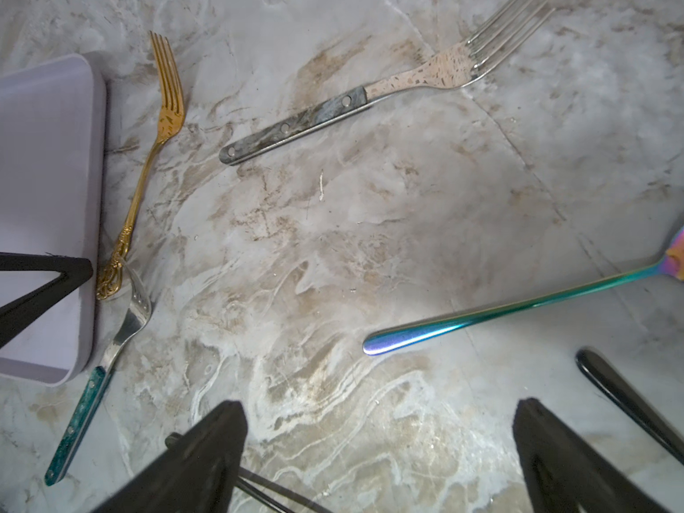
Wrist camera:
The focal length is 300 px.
Suppose the gripper picks items starting from the bottom of the frame and working up. Which of the teal handle at (98, 380) or the gold fork at (172, 111) does it pick second?

The gold fork

To drag the grey handle at (347, 104) away from the teal handle at (98, 380), should I pull it leftward in the picture?

No

If someone pokes the left side of the teal handle at (98, 380) from the camera's perspective, does it slide closer or farther with respect to the grey handle at (347, 104)?

Closer

